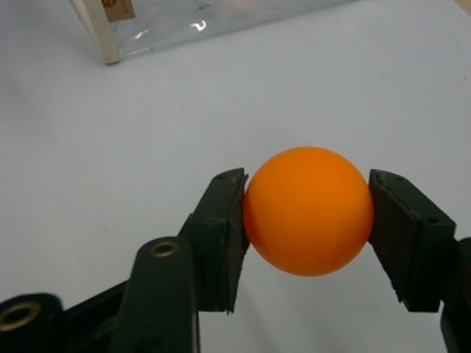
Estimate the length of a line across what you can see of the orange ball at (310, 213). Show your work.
True span ≈ 3.3 cm
Edges: (262, 165), (353, 257)
Span in pixels = sqrt((353 - 262)^2 + (257 - 165)^2) = 129 px
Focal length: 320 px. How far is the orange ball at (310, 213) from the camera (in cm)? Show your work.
Depth = focal length * true span / span in pixels = 320 * 3.3 / 129 = 8.2 cm
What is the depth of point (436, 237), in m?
0.067
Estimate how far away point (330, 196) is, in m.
0.076
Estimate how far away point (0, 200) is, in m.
0.176
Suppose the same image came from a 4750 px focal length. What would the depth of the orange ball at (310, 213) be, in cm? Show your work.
Depth = focal length * true span / span in pixels = 4750 * 3.3 / 129 = 121.5 cm
